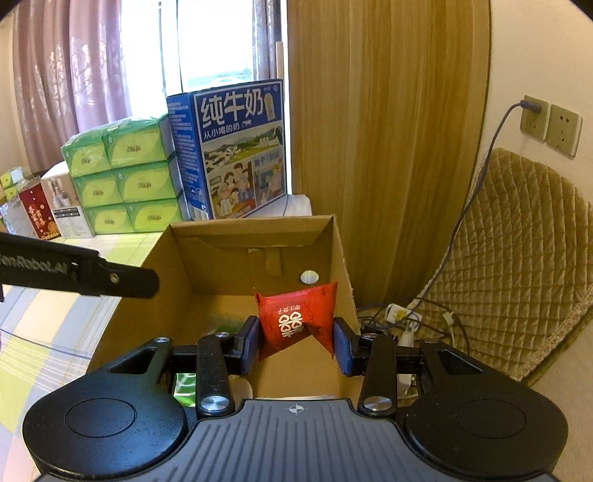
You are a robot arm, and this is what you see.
(1) What's the distance to the spot at [360, 342] from the camera position?
Solution: 9.8 cm
(2) Which one is closer to the lens, the spot at [415, 137] or the spot at [113, 84], in this image?
Solution: The spot at [415, 137]
(3) what is distance between the spot at [415, 137] and the spot at [232, 69]
Solution: 124.5 cm
(4) Depth to the spot at [250, 107], please.
Solution: 49.1 cm
(5) please estimate depth for the spot at [218, 231]
Solution: 33.8 cm
(6) Quick one: depth of the spot at [122, 72]?
Solution: 106.1 cm
(7) What's the 3D distance the spot at [113, 84] to the spot at [122, 72]?
Solution: 9.3 cm
